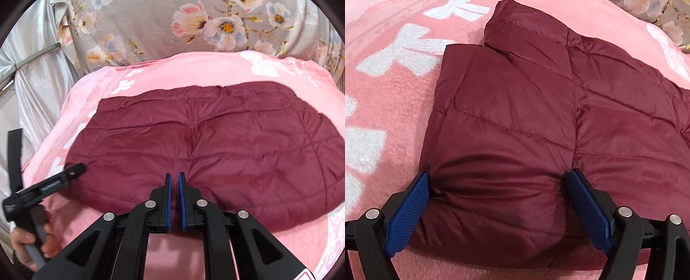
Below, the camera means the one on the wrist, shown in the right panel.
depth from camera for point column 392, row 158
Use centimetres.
11.7

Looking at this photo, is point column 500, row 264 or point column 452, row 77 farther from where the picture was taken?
point column 452, row 77

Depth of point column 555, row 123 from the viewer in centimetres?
12.8

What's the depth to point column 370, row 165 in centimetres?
10.8

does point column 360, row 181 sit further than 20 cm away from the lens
No

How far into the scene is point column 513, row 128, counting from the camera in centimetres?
11.8

